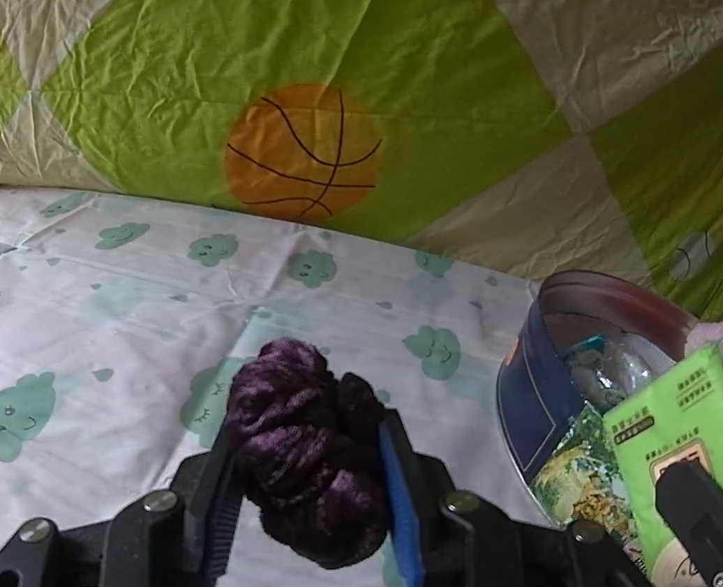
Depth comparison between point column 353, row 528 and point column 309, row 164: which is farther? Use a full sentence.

As for point column 353, row 528 and point column 309, row 164, the farther away is point column 309, row 164.

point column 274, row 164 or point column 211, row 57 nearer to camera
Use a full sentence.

Between point column 274, row 164 and point column 211, row 57, the one more in the foreground is point column 211, row 57.

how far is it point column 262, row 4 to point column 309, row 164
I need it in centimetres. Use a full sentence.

Measured point to point, point column 262, row 4 and point column 309, row 164 are 15.8 cm apart.

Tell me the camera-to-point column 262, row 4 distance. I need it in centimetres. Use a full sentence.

From the lens, point column 262, row 4 is about 29.8 cm away.

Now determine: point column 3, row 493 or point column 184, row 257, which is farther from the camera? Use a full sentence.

Comparing how far point column 3, row 493 and point column 184, row 257 are from the camera, the farther is point column 184, row 257.

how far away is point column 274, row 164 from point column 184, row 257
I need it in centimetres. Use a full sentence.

The vector from point column 184, row 257 to point column 274, row 164 has a length of 12.2 cm.

